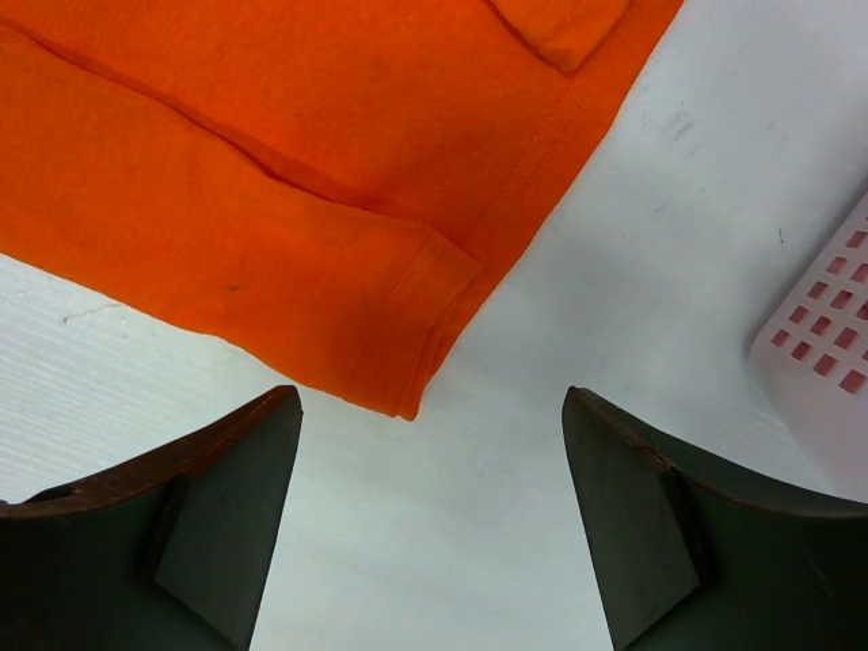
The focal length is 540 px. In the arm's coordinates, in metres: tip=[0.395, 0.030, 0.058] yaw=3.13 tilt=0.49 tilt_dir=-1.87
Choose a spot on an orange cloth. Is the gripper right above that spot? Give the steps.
Orange cloth: at (305, 182)
Where the gripper would land: (411, 329)
Gap right in the picture ≈ -0.033 m
Gap up in the picture ≈ 0.053 m
Picture right, in the arm's axes = (cos(yaw), sin(yaw)) = (cos(3.13), sin(3.13)) = (-1.000, 0.012)
Picture up, in the arm's axes = (-sin(yaw), cos(yaw)) = (-0.012, -1.000)
Move = gap right × picture right + gap up × picture up = -0.033 × (-1.000, 0.012) + 0.053 × (-0.012, -1.000) = (0.032, -0.053) m
New position = tip + move = (0.395, 0.030) + (0.032, -0.053) = (0.427, -0.023) m
Distance to move = √(0.032² + (-0.053)²) = 0.062 m
Lined up (within 0.02 m)? 0.062 ≥ 0.02, so no
